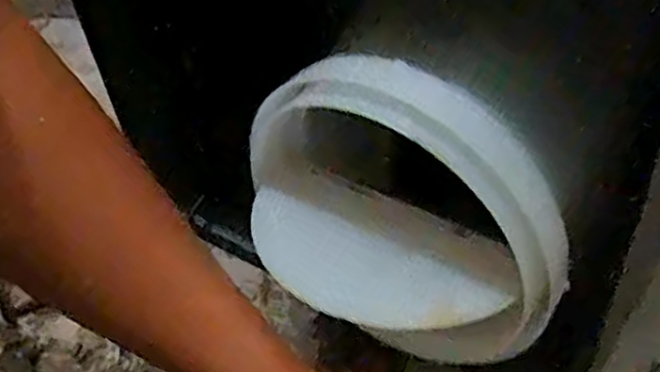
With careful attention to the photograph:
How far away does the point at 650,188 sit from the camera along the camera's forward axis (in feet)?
1.331

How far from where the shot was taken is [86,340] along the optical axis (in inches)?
20.41

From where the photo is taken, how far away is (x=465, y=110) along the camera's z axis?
307mm

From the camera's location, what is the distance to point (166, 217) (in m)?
0.321

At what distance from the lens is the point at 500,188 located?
0.302 m

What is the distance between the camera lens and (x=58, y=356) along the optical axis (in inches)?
20.20

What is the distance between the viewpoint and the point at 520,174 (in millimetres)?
304

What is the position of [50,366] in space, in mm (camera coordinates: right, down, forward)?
(-204, 133, 506)

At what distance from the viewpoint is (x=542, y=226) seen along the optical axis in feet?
1.008

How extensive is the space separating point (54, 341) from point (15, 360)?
2.9 cm

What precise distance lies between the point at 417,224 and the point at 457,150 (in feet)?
0.282

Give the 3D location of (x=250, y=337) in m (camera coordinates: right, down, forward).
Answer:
(-0.037, 0.071, 0.321)

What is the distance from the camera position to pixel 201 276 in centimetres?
31.9

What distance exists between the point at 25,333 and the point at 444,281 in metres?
0.342

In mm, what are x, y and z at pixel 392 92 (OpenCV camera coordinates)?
(28, -41, 313)
